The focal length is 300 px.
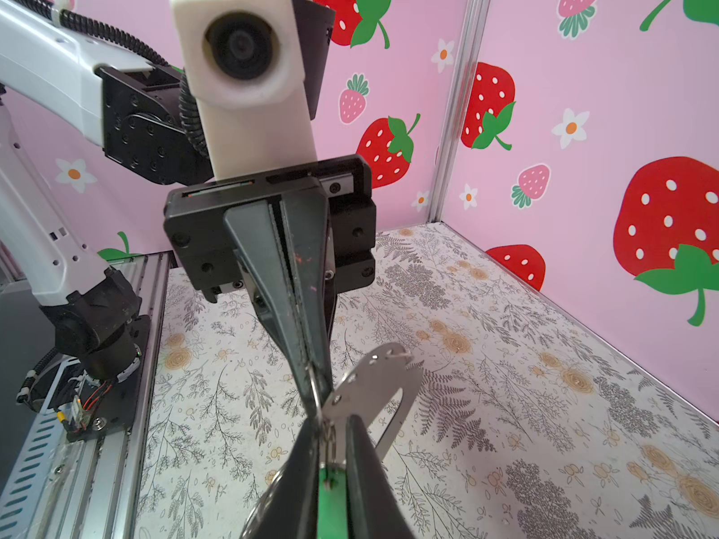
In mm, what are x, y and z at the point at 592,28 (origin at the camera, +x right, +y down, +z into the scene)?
(379, -372, 524)

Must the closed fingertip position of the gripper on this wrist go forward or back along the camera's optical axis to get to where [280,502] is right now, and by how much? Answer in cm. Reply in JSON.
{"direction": "back", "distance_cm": 3.2}

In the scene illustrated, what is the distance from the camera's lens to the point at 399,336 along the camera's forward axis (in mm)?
530

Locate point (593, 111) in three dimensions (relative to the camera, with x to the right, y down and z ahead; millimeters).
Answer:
(393, -253, 544)

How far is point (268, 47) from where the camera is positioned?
0.291ft

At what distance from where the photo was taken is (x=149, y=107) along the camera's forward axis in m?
0.184

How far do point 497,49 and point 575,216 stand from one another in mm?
379

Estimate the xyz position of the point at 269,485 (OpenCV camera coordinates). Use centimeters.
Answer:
(-10.1, 22.4, 33.3)

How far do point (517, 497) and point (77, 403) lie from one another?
1.759 ft

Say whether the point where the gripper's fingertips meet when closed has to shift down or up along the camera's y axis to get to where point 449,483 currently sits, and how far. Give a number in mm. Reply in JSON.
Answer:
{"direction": "down", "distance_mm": 178}

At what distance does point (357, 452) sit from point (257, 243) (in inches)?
3.14

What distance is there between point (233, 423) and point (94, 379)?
0.207 meters

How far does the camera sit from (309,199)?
0.432ft

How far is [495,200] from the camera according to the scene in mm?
750

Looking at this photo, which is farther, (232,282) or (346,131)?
(346,131)

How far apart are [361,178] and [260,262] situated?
0.236 ft

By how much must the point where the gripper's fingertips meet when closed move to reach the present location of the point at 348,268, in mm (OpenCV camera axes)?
(3, -49, 78)

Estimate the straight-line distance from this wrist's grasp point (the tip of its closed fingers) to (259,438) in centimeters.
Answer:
33.6

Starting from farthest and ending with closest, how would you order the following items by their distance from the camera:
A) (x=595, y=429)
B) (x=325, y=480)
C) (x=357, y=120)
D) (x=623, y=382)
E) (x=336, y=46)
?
(x=357, y=120) → (x=336, y=46) → (x=623, y=382) → (x=595, y=429) → (x=325, y=480)

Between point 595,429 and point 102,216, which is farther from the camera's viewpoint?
point 102,216

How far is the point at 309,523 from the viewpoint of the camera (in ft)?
0.204

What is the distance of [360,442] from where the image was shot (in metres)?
0.081

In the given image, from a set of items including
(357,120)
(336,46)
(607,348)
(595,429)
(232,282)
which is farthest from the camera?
(357,120)

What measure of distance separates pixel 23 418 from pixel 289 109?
52.2 cm

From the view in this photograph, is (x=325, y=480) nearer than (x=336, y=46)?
Yes

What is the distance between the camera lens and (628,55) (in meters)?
0.491

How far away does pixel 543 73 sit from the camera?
60.4cm
